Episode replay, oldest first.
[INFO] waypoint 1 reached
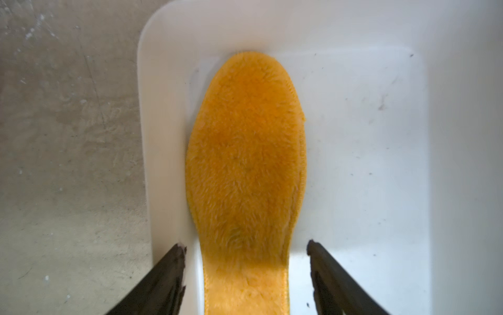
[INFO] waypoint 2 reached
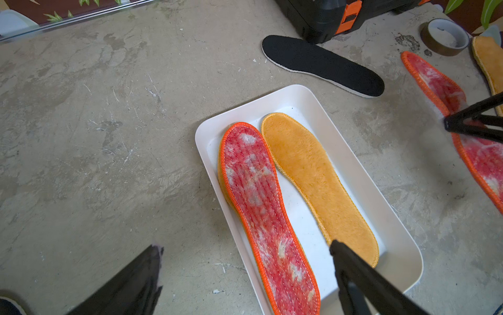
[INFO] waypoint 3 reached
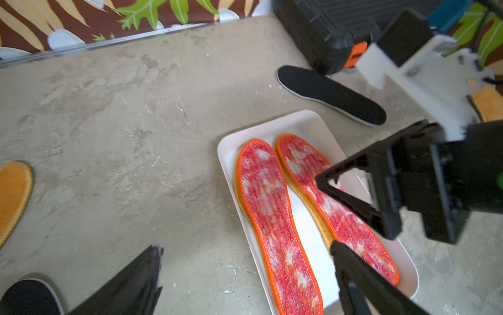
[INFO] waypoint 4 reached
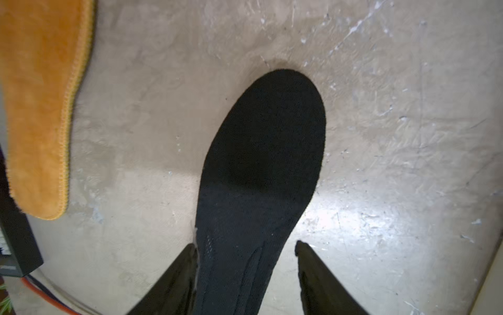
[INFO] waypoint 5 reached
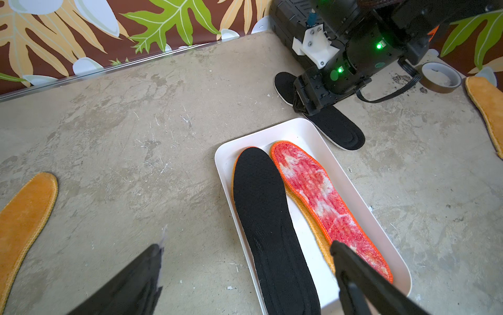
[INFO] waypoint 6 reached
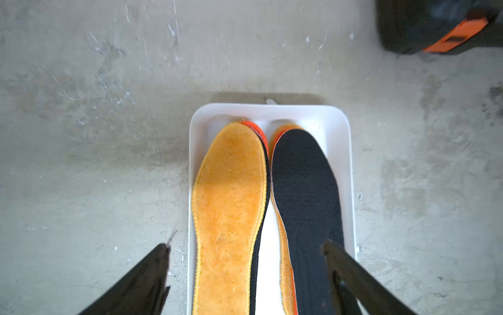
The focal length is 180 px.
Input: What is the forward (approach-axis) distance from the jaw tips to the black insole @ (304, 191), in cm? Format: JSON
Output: {"estimate_cm": 10.8}
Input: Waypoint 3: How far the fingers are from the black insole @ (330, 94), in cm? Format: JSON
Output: {"estimate_cm": 37.3}
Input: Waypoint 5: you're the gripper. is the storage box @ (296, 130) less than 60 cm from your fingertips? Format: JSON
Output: {"estimate": true}
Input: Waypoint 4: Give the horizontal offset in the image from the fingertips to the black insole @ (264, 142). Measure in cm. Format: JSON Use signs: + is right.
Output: {"right_cm": 1.0}
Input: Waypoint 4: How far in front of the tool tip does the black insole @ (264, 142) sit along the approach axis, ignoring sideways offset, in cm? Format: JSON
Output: {"estimate_cm": 5.0}
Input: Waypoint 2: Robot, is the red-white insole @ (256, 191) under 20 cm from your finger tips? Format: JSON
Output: {"estimate": true}
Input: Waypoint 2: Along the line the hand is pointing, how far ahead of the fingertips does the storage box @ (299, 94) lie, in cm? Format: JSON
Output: {"estimate_cm": 22.8}
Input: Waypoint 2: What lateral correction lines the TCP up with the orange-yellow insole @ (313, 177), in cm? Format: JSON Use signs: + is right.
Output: {"right_cm": 9.1}
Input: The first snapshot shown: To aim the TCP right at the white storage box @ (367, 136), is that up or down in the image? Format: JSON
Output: {"estimate": "up"}
